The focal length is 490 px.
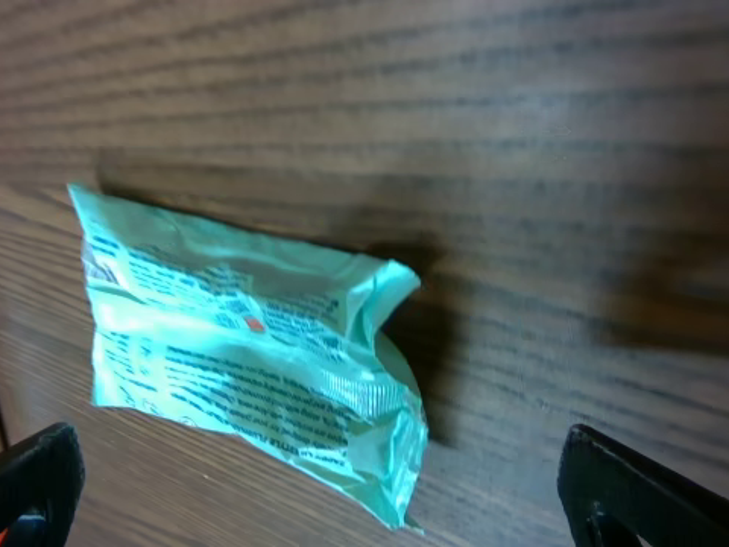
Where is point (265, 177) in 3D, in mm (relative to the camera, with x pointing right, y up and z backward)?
(-29, 28, -139)

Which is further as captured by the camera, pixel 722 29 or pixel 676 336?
pixel 676 336

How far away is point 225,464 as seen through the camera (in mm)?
196

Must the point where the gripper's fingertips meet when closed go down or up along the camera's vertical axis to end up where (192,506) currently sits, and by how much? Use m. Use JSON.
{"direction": "down", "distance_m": 0.072}

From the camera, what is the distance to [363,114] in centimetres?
12.1

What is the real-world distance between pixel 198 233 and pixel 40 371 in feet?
0.532

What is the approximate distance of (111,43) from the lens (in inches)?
5.67

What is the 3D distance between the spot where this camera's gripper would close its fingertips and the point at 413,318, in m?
0.052

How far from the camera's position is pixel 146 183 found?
15.9cm

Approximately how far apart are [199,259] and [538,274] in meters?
0.086

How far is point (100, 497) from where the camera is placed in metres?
0.256

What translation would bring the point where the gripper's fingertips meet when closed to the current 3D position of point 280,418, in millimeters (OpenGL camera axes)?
(-13, -3, -32)

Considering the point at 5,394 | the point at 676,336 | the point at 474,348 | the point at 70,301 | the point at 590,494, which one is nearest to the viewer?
the point at 590,494

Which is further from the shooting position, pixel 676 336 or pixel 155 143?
pixel 155 143

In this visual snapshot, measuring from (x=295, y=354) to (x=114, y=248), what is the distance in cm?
6.3

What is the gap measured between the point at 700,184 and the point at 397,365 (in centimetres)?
7.0

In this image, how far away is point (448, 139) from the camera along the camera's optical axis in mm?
115

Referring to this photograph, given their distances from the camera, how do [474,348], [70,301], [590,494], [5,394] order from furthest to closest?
[5,394]
[70,301]
[474,348]
[590,494]

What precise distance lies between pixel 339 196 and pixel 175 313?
5.7cm

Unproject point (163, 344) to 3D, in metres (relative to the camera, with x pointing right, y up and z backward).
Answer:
(-0.060, -0.021, -0.141)

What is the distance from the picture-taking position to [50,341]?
221 mm

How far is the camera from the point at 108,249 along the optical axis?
0.137 metres

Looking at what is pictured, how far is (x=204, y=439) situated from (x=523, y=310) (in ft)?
0.459

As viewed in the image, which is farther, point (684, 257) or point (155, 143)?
point (155, 143)

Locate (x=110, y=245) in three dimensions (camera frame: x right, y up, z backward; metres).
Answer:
(-0.074, 0.008, -0.137)

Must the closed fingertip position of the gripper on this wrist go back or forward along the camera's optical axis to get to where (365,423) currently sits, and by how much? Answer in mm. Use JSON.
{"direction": "forward", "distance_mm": 25}

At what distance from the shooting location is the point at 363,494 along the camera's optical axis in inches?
4.97
